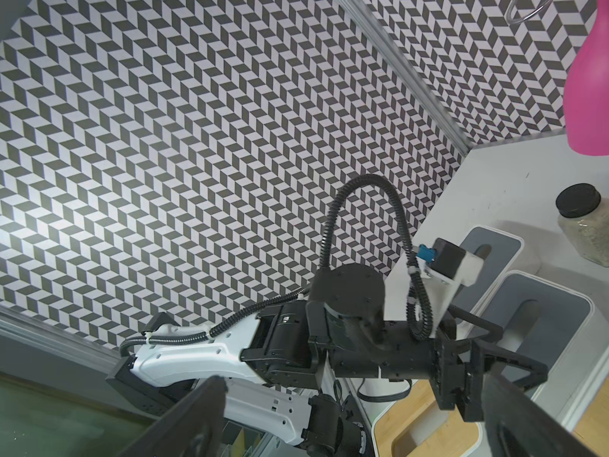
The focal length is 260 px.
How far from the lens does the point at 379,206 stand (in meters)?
0.76

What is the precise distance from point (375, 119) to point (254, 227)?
43.2cm

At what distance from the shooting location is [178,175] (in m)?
0.65

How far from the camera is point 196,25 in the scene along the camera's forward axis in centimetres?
59.6

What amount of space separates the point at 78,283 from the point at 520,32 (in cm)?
103.3

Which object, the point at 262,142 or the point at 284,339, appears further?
the point at 262,142

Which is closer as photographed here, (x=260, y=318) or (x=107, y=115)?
(x=260, y=318)

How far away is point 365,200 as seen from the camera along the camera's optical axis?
2.445 feet

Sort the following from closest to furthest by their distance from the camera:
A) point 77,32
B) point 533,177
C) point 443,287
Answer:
1. point 443,287
2. point 533,177
3. point 77,32

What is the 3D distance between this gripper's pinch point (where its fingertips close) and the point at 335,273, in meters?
0.14

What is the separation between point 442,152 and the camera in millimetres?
746

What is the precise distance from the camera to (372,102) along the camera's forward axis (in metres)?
0.68

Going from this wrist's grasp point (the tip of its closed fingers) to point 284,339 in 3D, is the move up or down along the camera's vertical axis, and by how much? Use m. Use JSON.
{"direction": "down", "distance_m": 0.050}

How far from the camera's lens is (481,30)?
470 millimetres

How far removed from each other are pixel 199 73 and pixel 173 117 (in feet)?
0.35

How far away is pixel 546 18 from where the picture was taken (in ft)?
1.26

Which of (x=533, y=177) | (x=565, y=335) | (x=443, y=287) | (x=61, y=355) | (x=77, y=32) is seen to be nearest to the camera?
(x=443, y=287)

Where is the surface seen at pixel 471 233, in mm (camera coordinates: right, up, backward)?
(345, -10, -488)

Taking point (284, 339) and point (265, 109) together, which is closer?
point (284, 339)

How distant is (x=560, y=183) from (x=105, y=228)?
947 mm

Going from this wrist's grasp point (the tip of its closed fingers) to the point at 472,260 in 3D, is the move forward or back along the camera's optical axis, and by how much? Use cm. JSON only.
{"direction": "forward", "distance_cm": 14.5}

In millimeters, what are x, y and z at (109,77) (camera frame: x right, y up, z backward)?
(-396, 289, -592)

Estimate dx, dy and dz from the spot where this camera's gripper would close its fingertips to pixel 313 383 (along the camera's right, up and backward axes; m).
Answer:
(-0.007, -0.093, -0.163)

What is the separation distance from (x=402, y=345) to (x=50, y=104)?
767mm

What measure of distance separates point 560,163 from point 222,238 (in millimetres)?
759

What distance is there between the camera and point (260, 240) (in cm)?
71.1

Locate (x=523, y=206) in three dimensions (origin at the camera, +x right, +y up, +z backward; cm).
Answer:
(43.4, 4.1, -45.6)
